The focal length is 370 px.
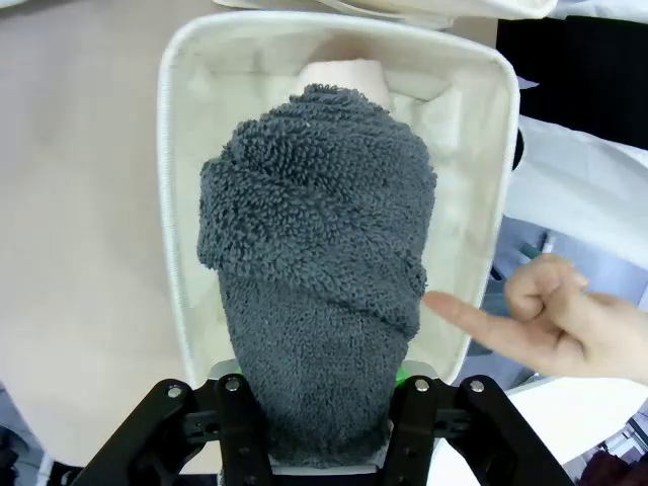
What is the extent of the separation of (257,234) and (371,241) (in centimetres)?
3.0

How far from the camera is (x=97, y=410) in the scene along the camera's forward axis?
381 mm

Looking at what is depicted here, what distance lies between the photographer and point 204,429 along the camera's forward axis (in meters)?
0.102

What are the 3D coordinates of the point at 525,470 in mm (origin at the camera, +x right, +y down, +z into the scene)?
(52, 57, 72)

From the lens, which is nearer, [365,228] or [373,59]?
[365,228]

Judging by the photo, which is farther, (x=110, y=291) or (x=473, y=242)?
(x=110, y=291)

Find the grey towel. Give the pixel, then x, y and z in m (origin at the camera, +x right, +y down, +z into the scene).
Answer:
(318, 282), at (-0.002, 0.009, 0.094)

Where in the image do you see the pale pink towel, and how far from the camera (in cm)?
(343, 75), 22.4 cm

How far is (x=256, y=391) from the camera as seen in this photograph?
10.5 cm

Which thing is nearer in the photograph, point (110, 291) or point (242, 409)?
point (242, 409)

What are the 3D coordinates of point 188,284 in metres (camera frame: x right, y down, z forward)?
(-0.085, 0.021, 0.218)

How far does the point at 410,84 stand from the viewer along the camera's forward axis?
0.927 ft

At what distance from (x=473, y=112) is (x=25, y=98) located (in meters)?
0.389

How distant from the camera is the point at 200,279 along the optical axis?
0.230 m

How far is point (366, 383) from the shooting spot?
0.102m

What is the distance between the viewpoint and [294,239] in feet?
0.312

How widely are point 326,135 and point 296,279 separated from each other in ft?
0.129

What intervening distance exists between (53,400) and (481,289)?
520 millimetres

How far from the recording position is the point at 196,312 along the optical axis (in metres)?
0.229
